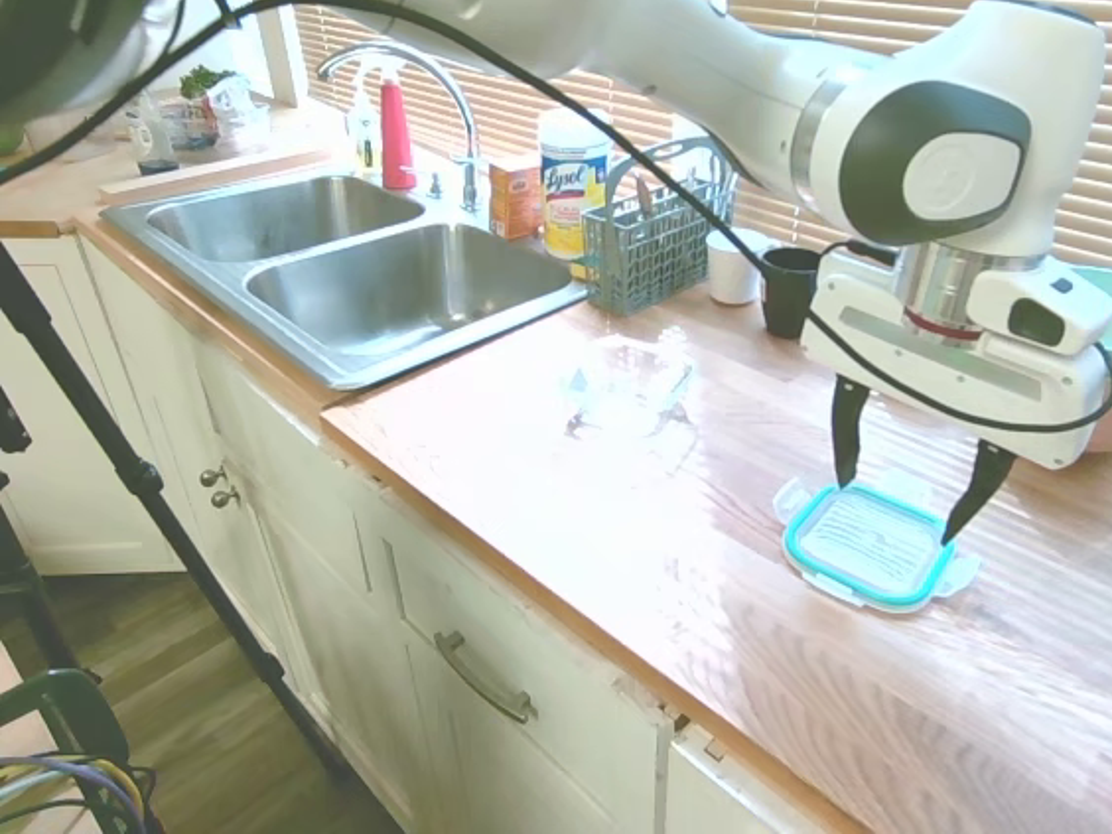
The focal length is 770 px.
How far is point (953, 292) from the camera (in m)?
0.459
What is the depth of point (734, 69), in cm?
45.4
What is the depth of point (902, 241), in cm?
40.8
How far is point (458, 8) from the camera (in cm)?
27.9
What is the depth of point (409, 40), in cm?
30.1
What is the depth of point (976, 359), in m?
0.488
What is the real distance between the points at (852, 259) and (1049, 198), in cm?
14.0
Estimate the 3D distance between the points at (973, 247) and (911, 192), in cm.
8.6
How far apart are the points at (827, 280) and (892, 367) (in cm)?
7.6
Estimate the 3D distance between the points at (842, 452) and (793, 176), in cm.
24.8
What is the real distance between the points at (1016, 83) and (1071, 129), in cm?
4.6
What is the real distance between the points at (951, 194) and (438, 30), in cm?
25.8
